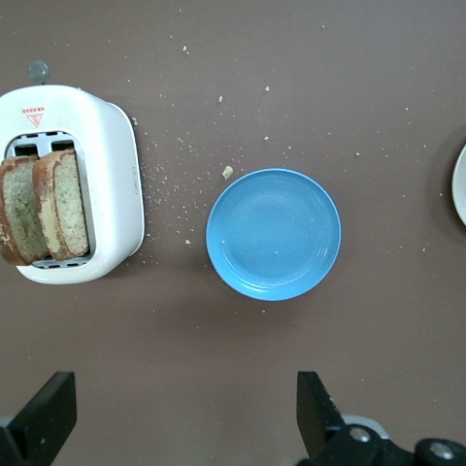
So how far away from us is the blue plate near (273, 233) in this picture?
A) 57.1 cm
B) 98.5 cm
A)
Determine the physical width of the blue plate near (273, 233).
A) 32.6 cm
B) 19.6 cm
B)
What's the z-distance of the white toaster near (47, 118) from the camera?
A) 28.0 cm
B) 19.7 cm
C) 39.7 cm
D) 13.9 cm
C)
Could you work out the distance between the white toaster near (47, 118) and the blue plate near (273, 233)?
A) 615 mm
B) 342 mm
B)
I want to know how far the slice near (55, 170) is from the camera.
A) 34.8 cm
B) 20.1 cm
A)
